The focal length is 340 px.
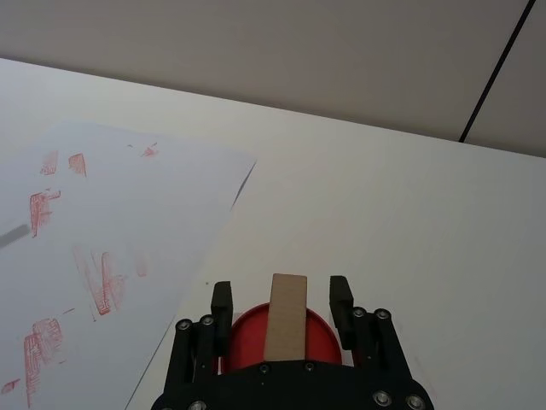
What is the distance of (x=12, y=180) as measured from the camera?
0.910 ft

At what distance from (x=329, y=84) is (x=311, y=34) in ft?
0.16

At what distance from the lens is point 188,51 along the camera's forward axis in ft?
1.18

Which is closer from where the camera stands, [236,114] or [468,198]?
[468,198]

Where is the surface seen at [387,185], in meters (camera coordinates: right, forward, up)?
(0.093, 0.275, 0.016)

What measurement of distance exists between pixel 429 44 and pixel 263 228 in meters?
0.21

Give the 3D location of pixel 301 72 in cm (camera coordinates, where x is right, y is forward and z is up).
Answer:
(2.8, 33.3, 13.2)

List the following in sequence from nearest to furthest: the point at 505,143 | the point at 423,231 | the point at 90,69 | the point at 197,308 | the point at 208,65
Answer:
the point at 197,308
the point at 423,231
the point at 505,143
the point at 208,65
the point at 90,69

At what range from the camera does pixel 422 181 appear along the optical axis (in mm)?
278

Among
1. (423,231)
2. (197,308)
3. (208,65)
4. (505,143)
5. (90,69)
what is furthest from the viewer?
(90,69)

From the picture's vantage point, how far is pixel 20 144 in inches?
12.06

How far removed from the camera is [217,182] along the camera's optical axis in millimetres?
278

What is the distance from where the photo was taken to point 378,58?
300 mm

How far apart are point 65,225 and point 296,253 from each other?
172 mm

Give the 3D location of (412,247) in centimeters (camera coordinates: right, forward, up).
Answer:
(9.8, 23.7, -3.0)

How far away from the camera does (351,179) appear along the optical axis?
0.28m

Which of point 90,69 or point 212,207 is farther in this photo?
point 90,69

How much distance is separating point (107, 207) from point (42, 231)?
0.155 feet

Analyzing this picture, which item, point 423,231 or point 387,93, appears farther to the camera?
point 387,93

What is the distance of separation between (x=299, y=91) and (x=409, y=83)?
0.351ft

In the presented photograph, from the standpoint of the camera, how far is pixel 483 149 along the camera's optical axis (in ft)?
0.99

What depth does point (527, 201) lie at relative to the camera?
0.866ft

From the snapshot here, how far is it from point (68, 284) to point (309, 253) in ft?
0.53
